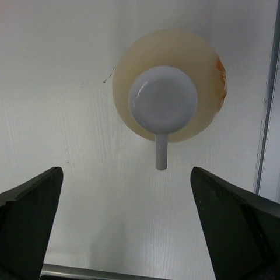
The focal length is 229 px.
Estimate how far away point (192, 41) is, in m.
0.14
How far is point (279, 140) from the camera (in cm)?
25.4
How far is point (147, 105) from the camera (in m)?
0.10
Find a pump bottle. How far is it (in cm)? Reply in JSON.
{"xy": [164, 105], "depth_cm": 10.2}
